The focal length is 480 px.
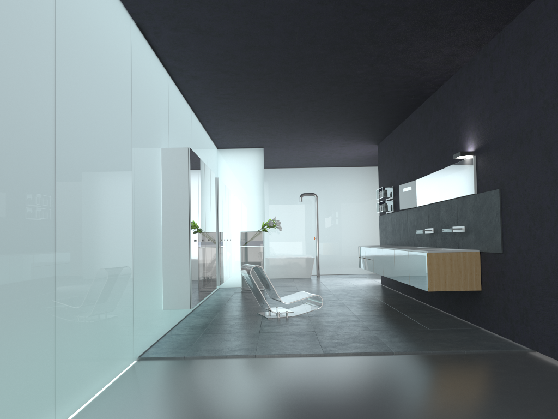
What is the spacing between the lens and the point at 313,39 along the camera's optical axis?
240 inches

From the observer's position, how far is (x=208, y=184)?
8498mm

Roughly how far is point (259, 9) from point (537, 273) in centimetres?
415

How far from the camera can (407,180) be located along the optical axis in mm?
10256

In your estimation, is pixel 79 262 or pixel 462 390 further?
pixel 462 390

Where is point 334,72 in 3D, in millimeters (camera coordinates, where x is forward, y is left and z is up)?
(7328, -847, 2230)

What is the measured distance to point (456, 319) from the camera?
7.38 m

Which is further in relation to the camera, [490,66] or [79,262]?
[490,66]

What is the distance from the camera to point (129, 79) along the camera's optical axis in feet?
17.3

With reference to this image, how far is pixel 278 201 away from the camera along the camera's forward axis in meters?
17.0

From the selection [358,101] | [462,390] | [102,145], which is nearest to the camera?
[462,390]

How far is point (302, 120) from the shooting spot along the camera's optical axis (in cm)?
1023

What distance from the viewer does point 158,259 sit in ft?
21.0

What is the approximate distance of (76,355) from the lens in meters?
3.74

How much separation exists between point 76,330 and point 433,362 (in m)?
3.47

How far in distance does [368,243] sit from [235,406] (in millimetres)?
13598

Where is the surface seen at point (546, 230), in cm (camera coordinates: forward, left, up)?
(504, -279, -11)

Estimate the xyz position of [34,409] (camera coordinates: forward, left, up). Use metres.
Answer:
(3.09, 1.56, -1.21)

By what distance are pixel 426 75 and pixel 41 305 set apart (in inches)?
253

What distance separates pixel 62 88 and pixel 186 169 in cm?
309

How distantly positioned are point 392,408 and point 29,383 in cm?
255

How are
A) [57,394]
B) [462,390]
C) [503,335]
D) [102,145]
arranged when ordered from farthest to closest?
[503,335]
[102,145]
[462,390]
[57,394]
